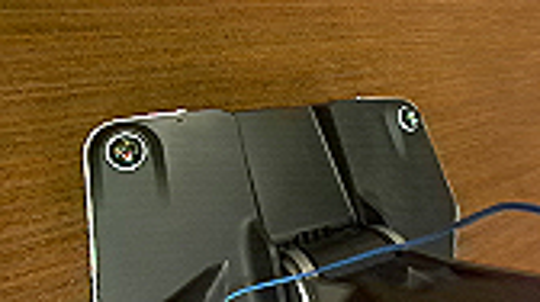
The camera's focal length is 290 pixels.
Comparing the spot at pixel <393, 146> and the spot at pixel <531, 139>, the more distant object is the spot at pixel <531, 139>.
From the lens, the spot at pixel <126, 223> is about 39.7 centimetres away.
In the depth comparison of the spot at pixel <30, 268> and the spot at pixel <245, 53>, the closer one is the spot at pixel <30, 268>.
Measured in 3D, the distance from the spot at pixel <126, 223> to the spot at pixel <393, 146> is 49.7 centimetres.
In camera coordinates, the spot at pixel <191, 245> has a depth of 41.3 centimetres.
In the real scene, the spot at pixel <30, 268> and the spot at pixel <438, 91> are separated by 125.2 centimetres, point to point.
Measured from the camera, the spot at pixel <438, 91> is 103.3 centimetres away.
